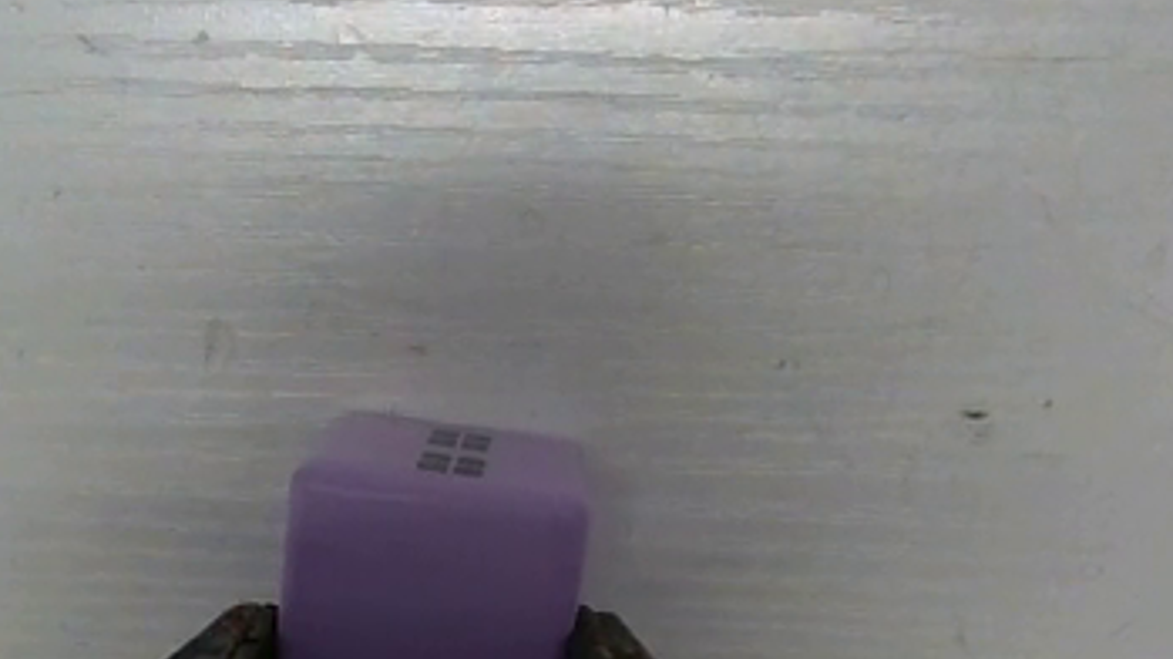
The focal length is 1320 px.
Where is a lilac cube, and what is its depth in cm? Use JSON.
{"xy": [438, 529], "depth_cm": 13.0}
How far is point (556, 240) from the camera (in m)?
0.152
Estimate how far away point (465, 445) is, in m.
0.147
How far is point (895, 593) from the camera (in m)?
0.161
